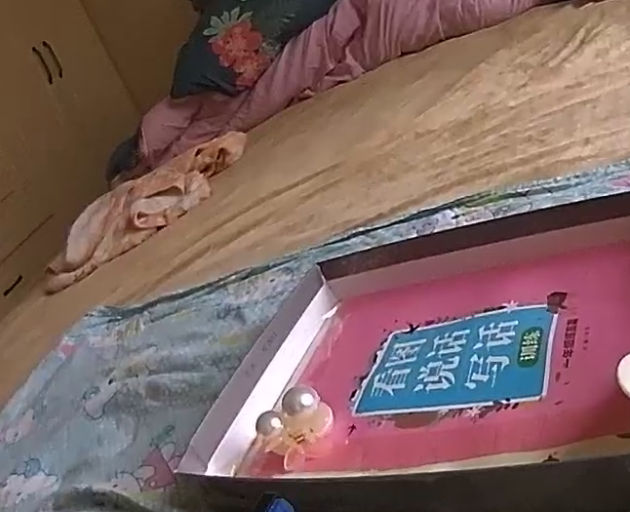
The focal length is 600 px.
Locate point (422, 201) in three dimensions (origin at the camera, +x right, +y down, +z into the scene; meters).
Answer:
(0.106, -0.055, 0.591)

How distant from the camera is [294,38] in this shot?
1.58m

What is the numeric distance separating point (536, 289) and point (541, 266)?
2.8cm

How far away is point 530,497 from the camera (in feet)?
0.73

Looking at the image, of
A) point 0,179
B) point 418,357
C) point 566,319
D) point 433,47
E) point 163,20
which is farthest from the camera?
point 163,20

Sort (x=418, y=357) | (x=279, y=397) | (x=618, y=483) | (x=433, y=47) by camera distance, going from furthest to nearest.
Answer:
(x=433, y=47) > (x=279, y=397) > (x=418, y=357) > (x=618, y=483)

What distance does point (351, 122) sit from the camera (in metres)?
1.10

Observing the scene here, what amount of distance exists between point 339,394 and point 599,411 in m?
0.17

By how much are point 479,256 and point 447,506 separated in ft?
0.73

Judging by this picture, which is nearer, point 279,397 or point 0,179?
point 279,397

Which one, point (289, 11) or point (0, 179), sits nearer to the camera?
point (289, 11)

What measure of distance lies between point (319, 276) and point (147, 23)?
8.825ft

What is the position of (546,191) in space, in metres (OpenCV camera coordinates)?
(0.196, -0.059, 0.487)

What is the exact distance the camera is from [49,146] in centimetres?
260.1

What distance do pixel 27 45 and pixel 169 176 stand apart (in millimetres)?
1850

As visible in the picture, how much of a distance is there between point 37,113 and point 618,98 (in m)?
2.60

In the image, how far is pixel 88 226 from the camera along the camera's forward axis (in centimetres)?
128.4

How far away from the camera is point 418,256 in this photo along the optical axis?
1.488 feet

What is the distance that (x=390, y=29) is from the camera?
1.50 meters

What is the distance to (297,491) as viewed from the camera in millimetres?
281

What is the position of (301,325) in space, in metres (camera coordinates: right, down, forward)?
(-0.010, 0.053, 0.464)

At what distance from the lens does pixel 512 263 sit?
0.41m

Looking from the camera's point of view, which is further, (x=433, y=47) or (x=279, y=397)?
(x=433, y=47)
